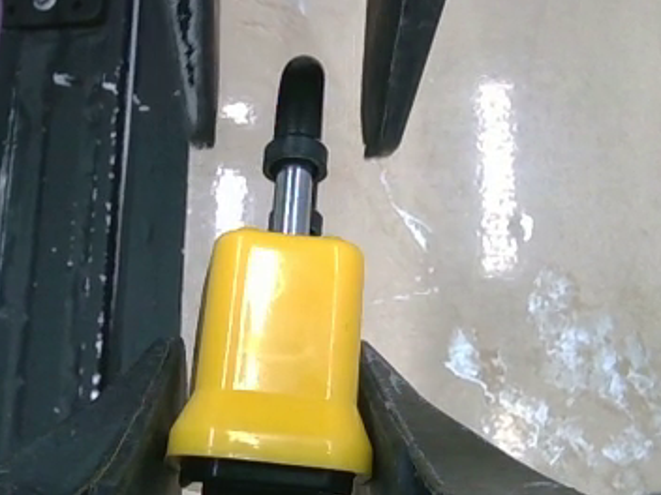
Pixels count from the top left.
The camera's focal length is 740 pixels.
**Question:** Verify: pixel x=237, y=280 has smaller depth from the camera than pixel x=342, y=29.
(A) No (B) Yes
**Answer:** (B) Yes

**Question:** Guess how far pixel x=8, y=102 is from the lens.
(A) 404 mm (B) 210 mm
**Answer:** (A) 404 mm

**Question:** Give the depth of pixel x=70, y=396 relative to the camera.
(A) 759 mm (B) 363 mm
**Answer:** (B) 363 mm

